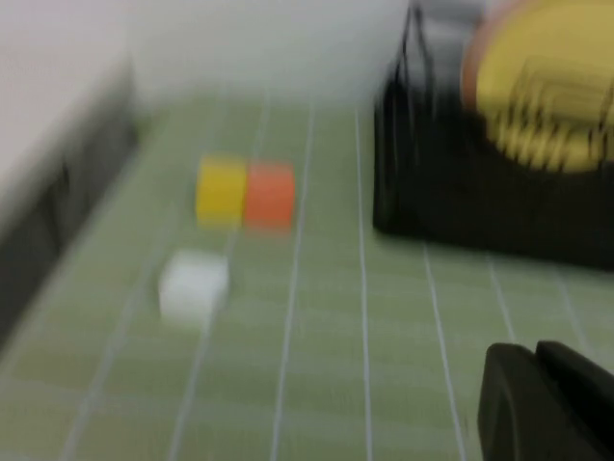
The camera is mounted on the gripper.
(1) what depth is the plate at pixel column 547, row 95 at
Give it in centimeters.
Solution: roughly 56 centimeters
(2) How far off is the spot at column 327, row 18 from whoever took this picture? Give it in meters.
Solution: roughly 0.63 meters
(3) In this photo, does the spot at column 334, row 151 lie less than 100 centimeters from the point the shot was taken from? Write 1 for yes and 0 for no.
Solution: 1
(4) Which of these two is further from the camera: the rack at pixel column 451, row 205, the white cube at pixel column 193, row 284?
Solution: the rack
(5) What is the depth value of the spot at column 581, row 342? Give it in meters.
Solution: roughly 0.38 meters
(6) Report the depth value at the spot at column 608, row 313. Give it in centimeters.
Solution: roughly 41 centimeters
